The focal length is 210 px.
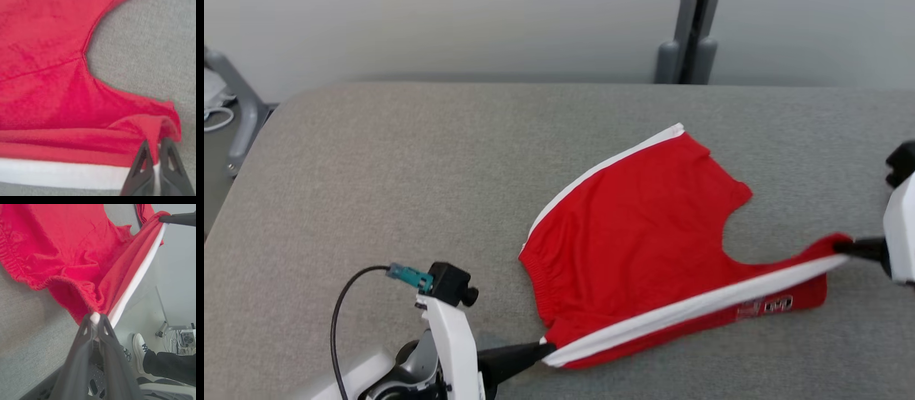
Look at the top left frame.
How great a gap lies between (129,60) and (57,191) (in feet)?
0.481

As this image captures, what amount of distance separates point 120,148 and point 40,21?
0.465 ft

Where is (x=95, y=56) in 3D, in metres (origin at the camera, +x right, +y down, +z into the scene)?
(-0.002, -0.038, 0.208)

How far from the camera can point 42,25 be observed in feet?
0.723

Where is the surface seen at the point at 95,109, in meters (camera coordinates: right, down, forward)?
(-0.002, 0.010, 0.191)

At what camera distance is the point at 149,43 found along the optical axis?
18.5 centimetres

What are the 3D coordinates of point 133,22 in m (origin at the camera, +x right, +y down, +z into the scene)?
(0.032, -0.068, 0.194)

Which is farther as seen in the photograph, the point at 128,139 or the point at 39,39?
the point at 39,39

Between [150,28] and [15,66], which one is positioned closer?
[150,28]

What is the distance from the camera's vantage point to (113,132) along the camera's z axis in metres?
0.164

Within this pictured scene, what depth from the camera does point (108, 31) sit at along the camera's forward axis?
0.670 feet

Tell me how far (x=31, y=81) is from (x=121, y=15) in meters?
0.105

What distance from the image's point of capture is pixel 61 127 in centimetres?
20.3

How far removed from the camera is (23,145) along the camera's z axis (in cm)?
19.7

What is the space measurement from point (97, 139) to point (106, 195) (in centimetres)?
6.0

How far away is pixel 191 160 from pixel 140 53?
10.5cm

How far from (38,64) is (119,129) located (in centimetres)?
10.4

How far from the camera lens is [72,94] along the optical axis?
0.663 ft

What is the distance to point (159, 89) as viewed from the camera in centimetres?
17.7

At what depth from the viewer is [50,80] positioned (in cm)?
21.3

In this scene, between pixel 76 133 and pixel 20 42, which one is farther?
pixel 20 42
